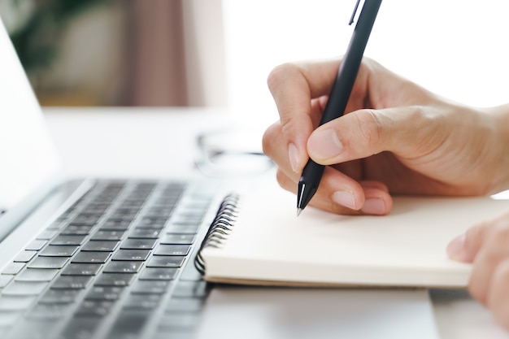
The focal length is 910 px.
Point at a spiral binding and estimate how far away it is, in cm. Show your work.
Pixel: (219, 228)
Edge pixels: (197, 269), (237, 194)
Size in pixels = sqrt((237 - 197)**2 + (269 - 194)**2) = 85 px
Real size ~ 4.8 cm
Depth = focal length * real size / size in pixels = 910 * 4.8 / 85 = 51.4 cm
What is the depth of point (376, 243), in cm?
49.2
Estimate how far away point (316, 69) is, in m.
0.599
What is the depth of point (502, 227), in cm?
45.0
